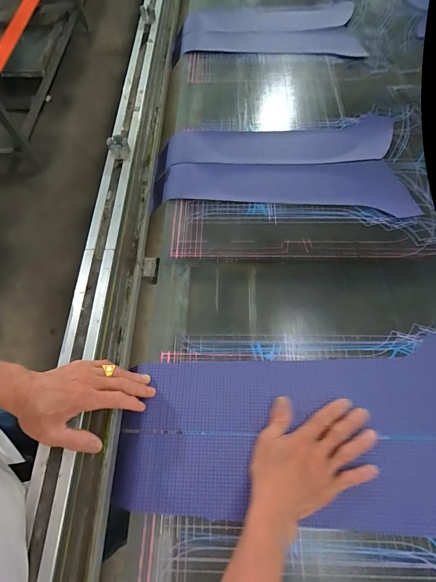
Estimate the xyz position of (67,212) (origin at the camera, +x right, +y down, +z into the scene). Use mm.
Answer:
(-750, -392, 1481)

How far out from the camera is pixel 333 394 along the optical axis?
1.338 feet

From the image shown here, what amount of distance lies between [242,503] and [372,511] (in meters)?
0.155

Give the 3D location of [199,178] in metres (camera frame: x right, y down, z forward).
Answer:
(-0.035, -0.218, 0.579)

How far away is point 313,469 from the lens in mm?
344

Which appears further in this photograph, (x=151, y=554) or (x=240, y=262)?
(x=240, y=262)

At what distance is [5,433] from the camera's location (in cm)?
47.3

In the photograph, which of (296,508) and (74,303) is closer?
(296,508)

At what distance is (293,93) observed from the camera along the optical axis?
2.149 feet

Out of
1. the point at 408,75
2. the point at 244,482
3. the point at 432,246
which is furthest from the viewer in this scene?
the point at 408,75

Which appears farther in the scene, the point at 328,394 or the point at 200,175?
the point at 200,175

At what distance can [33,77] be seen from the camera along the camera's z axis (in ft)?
5.230

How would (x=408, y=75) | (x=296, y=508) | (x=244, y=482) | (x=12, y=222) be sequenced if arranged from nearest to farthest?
(x=296, y=508)
(x=244, y=482)
(x=408, y=75)
(x=12, y=222)

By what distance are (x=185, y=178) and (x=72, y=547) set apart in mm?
572

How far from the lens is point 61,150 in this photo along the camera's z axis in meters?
1.570

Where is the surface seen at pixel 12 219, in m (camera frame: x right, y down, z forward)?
(-1.004, -0.350, 1.451)

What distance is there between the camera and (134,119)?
60.6 centimetres

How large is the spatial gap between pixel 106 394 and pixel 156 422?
84mm

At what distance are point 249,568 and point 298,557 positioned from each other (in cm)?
9.1

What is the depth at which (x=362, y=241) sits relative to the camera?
0.506 metres

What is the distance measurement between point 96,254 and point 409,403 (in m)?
0.522

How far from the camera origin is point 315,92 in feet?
2.152

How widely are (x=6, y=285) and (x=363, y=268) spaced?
138.8 centimetres
